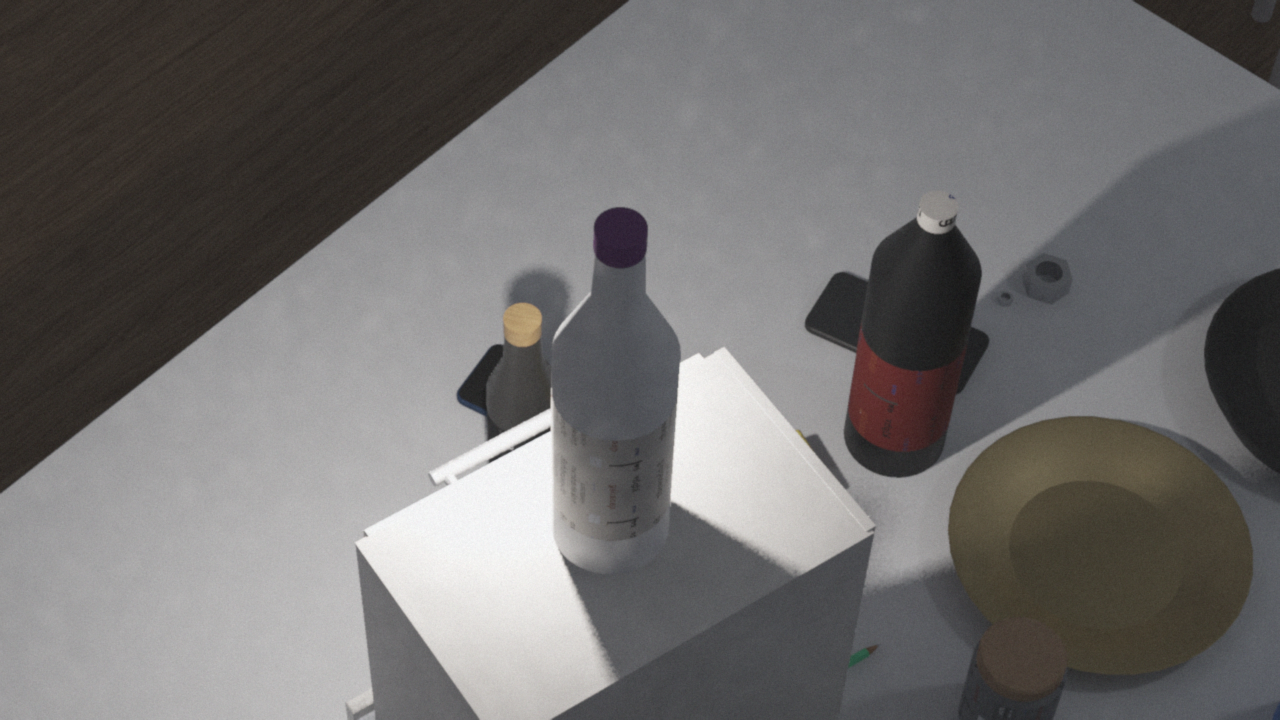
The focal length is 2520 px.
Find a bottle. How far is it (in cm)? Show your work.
Position in the image: (614, 410)
Edges: (551, 390), (678, 390)
Size in pixels = 678 - 551 = 127 px
Real size ≈ 7.4 cm
Distance = focal length * real size / size in pixels = 2520 * 7.4 / 127 = 146.8 cm
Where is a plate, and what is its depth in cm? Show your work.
Position in the image: (1102, 542)
Edges: (969, 466), (1235, 619)
Size in pixels = sqrt((1235 - 969)^2 + (619 - 466)^2) = 307 px
Real size ≈ 25.3 cm
Distance = focal length * real size / size in pixels = 2520 * 25.3 / 307 = 207.7 cm
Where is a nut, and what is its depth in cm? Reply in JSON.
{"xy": [1049, 269], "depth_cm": 229.2}
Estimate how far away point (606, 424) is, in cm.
147.2
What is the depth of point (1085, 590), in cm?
209.7
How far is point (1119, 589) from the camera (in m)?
2.098
